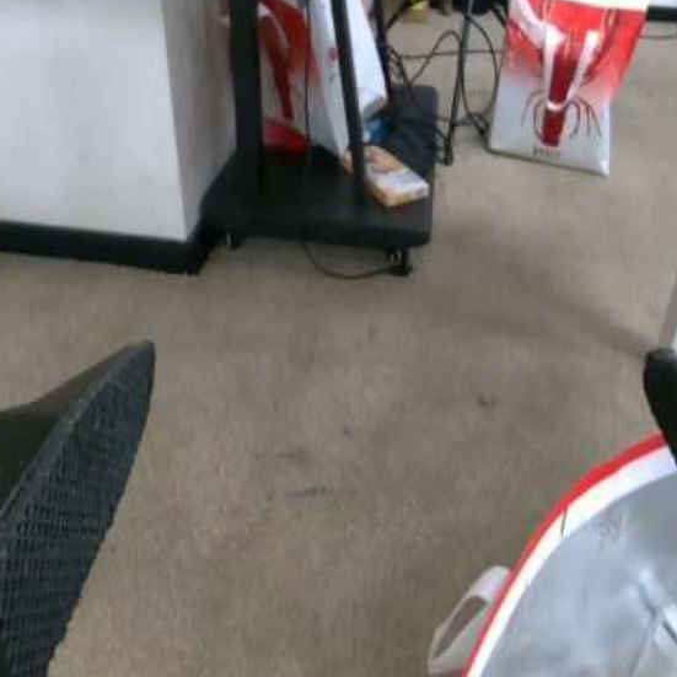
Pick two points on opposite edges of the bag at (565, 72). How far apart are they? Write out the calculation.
Real size ≈ 25.7 cm
Edges: (503, 61), (619, 83)
Size in the image = √((619 − 503)² + (83 − 61)²) = 118 px
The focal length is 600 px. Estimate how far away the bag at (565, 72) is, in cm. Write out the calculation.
Depth = focal length × real size ÷ size in the image = 600 × 25.7 ÷ 118 = 130.7 cm
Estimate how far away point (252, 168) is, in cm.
107.4
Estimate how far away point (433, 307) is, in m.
1.000
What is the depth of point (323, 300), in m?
1.004
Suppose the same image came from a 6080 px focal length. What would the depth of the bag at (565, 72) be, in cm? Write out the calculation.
Depth = focal length × real size ÷ size in the image = 6080 × 25.7 ÷ 118 = 1324.2 cm
